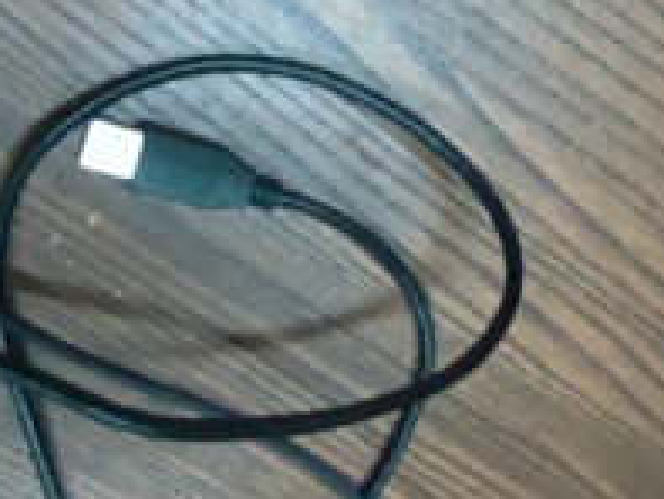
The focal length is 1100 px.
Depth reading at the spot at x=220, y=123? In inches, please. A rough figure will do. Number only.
11
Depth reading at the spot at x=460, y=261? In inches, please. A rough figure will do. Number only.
12
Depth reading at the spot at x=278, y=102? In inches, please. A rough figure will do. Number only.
11
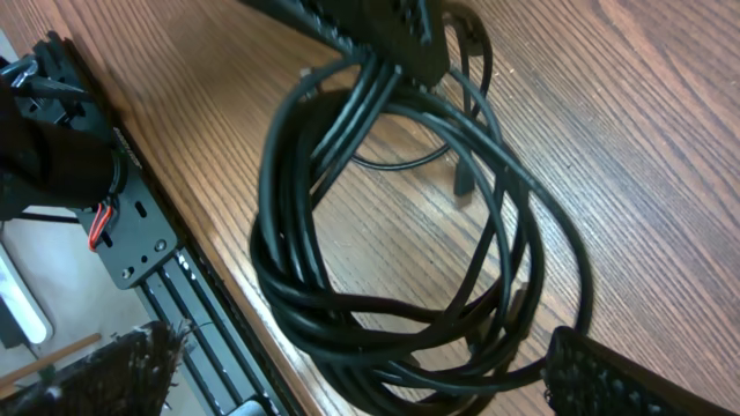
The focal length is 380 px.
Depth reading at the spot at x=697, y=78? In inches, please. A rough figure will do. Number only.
10
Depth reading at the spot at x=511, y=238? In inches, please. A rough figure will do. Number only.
10
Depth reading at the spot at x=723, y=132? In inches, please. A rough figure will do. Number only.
10
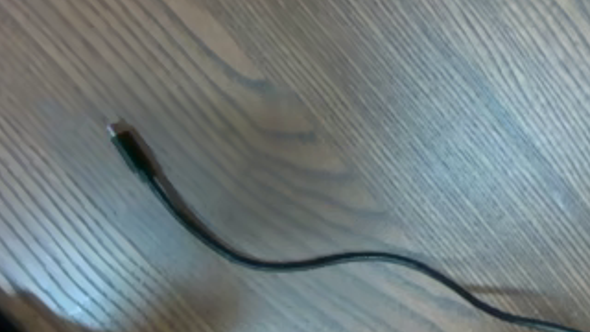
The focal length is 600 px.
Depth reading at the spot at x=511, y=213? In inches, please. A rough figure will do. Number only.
13
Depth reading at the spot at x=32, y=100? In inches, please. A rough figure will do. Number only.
14
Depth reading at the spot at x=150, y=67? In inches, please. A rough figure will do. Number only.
14
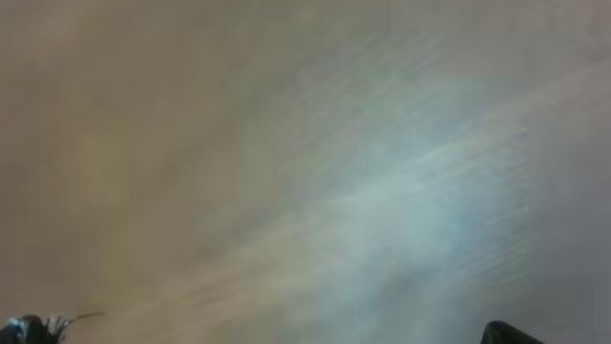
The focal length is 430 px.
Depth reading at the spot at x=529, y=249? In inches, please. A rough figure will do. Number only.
11
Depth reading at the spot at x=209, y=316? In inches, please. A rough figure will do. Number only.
14
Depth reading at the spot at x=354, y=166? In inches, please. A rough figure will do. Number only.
13
